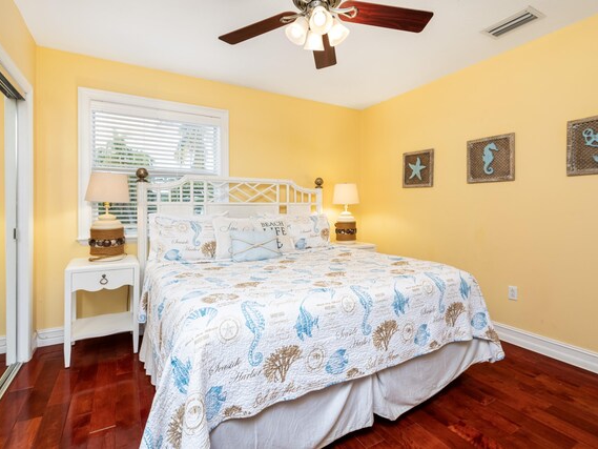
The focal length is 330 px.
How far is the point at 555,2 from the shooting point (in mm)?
2196

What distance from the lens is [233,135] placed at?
354cm

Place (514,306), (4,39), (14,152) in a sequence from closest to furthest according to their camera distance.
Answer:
(4,39) < (14,152) < (514,306)

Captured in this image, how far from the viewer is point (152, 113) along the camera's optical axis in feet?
10.2

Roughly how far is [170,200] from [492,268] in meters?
3.09

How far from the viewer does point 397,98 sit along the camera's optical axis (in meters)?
3.93

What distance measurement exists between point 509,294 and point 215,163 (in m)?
3.07

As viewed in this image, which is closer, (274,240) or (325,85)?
(274,240)

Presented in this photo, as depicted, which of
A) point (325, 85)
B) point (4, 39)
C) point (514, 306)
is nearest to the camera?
point (4, 39)

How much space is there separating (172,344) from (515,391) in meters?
2.12

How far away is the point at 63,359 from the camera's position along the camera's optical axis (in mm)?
2495

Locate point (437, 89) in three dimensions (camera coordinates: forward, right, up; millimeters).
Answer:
(3458, 1460, 1417)

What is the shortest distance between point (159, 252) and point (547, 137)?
321 cm

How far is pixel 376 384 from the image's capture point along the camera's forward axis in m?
1.71

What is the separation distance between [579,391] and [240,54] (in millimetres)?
3525

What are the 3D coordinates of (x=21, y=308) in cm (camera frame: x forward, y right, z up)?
(239, -205, -62)

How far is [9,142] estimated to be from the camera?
7.56 ft

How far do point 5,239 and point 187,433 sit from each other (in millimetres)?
2121

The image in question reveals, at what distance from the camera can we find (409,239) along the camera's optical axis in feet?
12.6

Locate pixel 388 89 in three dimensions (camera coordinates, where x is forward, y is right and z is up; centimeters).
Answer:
(374, 102, 154)

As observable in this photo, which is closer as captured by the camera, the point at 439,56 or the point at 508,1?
the point at 508,1

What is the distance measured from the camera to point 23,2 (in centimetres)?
217

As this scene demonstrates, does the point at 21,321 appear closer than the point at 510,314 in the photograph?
Yes
